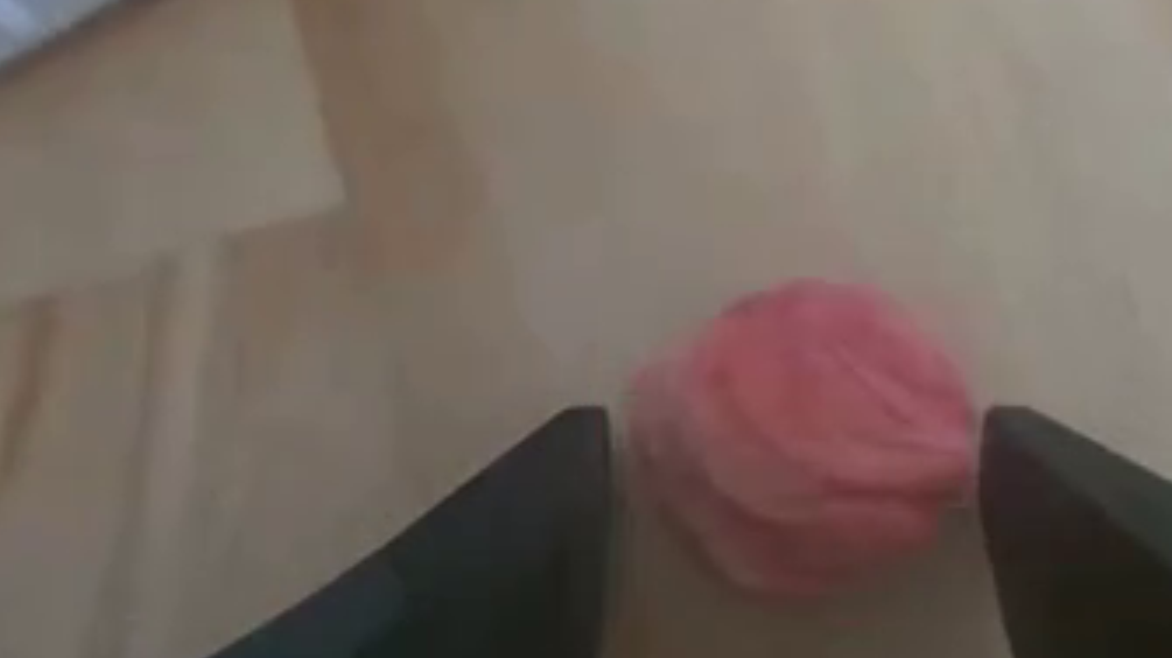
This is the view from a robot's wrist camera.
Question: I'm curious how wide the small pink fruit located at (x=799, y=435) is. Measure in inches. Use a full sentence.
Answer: The breadth of the small pink fruit located at (x=799, y=435) is about 1.2 in.

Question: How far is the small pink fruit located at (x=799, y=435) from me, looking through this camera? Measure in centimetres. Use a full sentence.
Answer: The small pink fruit located at (x=799, y=435) lies at roughly 10.8 cm from the camera.

